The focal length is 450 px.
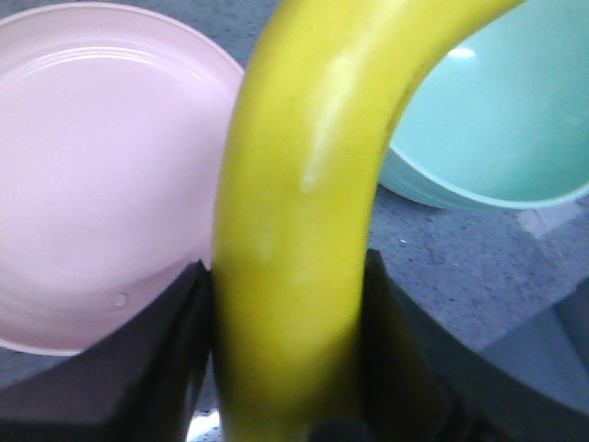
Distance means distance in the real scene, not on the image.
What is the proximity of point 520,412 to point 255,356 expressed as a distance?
2.14 inches

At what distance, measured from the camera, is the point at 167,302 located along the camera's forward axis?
9.5cm

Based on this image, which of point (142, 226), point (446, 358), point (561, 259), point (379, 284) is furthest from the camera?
point (561, 259)

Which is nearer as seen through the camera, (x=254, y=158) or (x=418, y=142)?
(x=254, y=158)

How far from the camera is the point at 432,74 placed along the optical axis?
0.340m

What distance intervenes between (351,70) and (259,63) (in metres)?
0.020

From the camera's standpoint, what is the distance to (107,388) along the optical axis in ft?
0.221

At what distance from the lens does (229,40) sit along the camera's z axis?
31.4 cm

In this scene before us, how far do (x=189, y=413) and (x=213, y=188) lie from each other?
0.186 metres

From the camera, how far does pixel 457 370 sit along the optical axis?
76 mm

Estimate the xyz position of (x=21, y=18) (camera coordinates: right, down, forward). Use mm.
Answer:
(-152, -101, 253)

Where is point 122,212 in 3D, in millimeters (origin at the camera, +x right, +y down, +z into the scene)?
(-100, 7, 262)

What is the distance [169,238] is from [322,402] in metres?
0.182

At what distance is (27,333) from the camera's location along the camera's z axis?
22.2 cm

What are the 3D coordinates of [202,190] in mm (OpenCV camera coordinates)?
(-57, -6, 276)

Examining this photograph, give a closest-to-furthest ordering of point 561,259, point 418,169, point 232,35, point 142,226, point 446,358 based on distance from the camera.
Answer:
point 446,358, point 418,169, point 142,226, point 232,35, point 561,259

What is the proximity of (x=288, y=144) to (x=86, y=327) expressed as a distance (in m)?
0.191

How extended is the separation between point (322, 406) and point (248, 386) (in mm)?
17

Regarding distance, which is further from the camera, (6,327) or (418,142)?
(418,142)

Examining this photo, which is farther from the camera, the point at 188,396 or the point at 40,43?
the point at 40,43

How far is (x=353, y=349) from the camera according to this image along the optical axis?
0.107m

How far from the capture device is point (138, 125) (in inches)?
10.91

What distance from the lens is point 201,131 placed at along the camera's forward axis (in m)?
0.284
